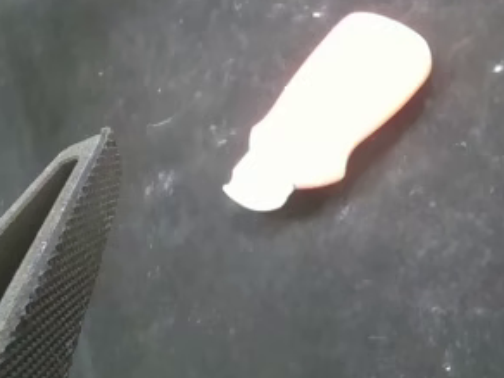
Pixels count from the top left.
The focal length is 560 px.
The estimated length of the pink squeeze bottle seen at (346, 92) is 12.0 cm.
